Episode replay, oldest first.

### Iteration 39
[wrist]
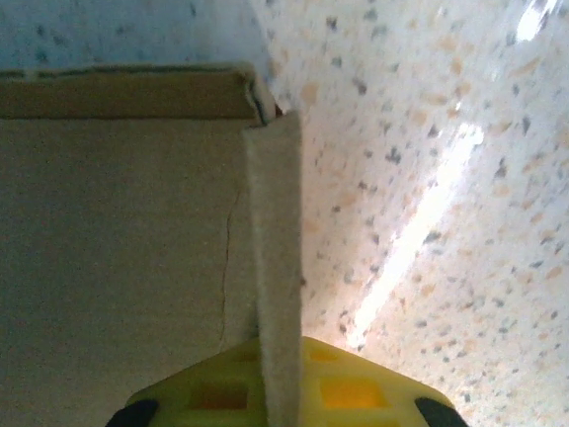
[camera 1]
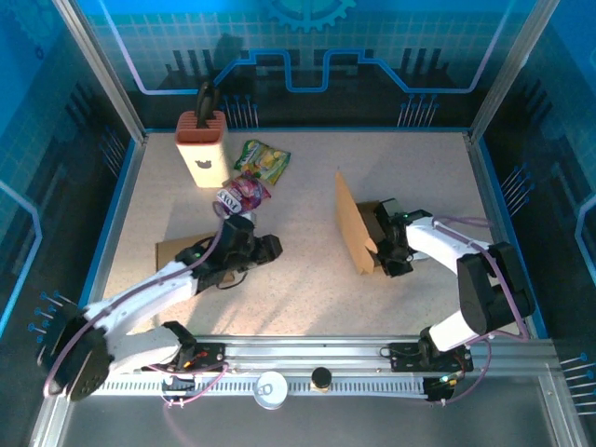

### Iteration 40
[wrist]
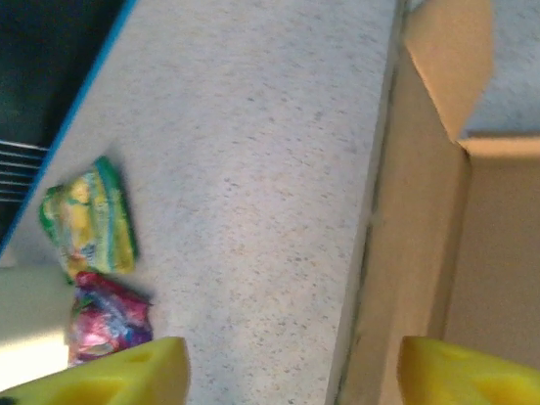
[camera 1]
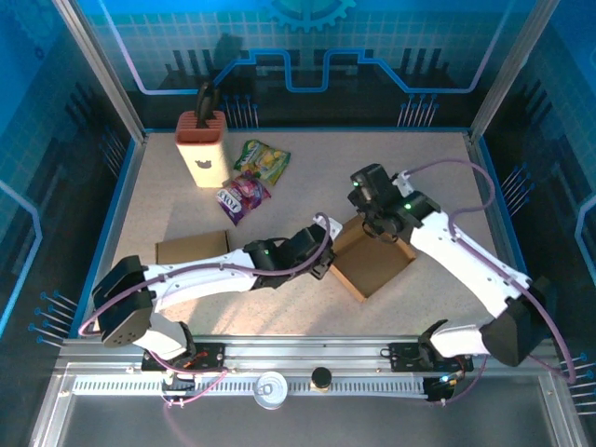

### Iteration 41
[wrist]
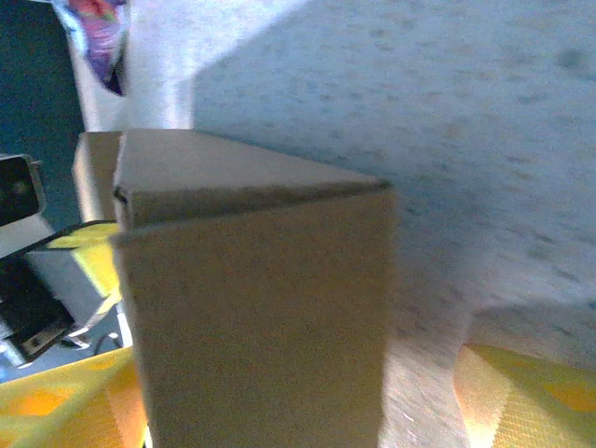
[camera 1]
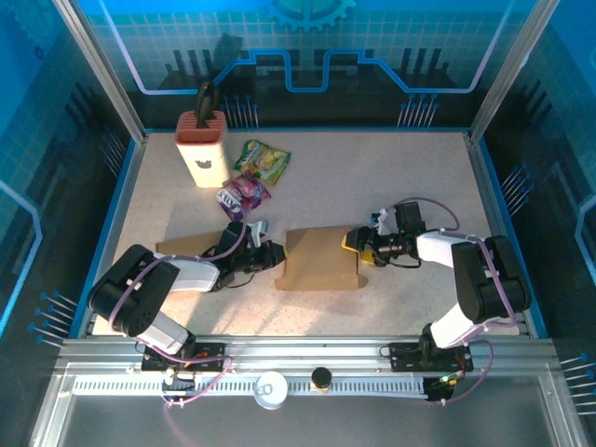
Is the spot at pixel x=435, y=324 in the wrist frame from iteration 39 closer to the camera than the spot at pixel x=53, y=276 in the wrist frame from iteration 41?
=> yes
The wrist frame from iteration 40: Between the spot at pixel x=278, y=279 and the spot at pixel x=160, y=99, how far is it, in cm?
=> 24.0 cm
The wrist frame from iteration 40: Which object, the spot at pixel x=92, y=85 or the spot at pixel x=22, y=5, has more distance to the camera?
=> the spot at pixel x=92, y=85
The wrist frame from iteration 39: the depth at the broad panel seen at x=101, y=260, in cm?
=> 9.7 cm
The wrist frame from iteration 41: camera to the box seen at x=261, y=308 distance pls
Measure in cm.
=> 7.7 cm
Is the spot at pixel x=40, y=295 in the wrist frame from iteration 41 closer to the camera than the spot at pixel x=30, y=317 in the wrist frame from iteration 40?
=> yes
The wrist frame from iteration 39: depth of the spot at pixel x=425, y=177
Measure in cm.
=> 8.6 cm
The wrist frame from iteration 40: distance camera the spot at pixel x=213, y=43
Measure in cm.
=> 38.6 cm
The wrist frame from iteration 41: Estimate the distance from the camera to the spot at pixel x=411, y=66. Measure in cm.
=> 9.4 cm
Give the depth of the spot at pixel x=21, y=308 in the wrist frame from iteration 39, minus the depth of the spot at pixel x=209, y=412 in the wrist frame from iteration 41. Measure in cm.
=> 2.7 cm
